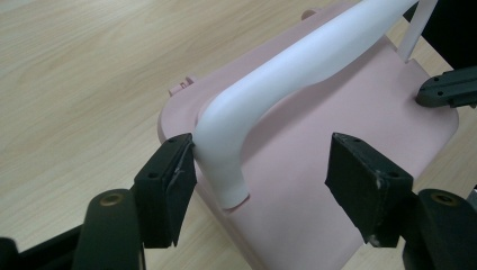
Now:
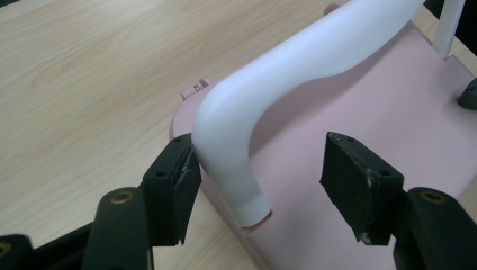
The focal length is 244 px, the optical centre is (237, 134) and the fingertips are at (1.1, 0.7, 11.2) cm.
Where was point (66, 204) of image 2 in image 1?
[56, 196]
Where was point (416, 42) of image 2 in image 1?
[385, 50]
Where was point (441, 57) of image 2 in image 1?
[403, 61]
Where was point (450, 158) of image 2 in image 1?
[407, 148]
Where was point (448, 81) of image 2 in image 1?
[407, 82]
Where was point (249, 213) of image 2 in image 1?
[229, 196]
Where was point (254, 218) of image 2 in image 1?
[236, 202]
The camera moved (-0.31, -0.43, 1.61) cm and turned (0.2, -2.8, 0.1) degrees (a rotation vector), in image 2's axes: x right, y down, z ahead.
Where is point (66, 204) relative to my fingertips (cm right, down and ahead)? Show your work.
Match in image 1: (56, 196)
Lens distortion: small
Without the rotation = (56, 196) rotated by (-0.2, 2.8, -0.1) degrees = (74, 195)
Parallax in y = 195 - 204 = -9 px, too small to triangulate
Depth: about 24.5 cm
Right of the camera = (x - centre x) * depth / focal length = (66 - 237) * 24.5 / 244 = -17.2 cm
Down from the camera = (y - centre y) * depth / focal length = (204 - 134) * 24.5 / 244 = 7.0 cm
From the fingertips = (right, down, depth) - fingertips = (-17.2, 7.0, 24.5) - (1.1, 0.7, 11.2) = (-18.3, 6.3, 13.3) cm
Between the fingers? no
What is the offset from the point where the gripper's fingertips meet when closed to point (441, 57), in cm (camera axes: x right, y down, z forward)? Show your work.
Match in image 1: (403, 61)
Lens distortion: small
Without the rotation = (403, 61) rotated by (-0.2, 2.8, -0.1) degrees = (421, 59)
Parallax in x = 421 - 441 = -20 px
Pixels from centre = 421 - 237 = 184 px
Depth = (focal length * move right - pixels from centre * move ahead) / parallax = (244 * (-0.31) - 184 * 1.61) / (-20) = (-75.64 - 296.24) / (-20) = -371.88 / (-20) = 18.6 cm
Right of the camera: about 15.7 cm
Down from the camera: about -5.9 cm
From the fingertips = (right, down, depth) - fingertips = (15.7, -5.9, 18.6) - (1.1, 0.7, 11.2) = (14.6, -6.6, 7.4) cm
Between the fingers? no
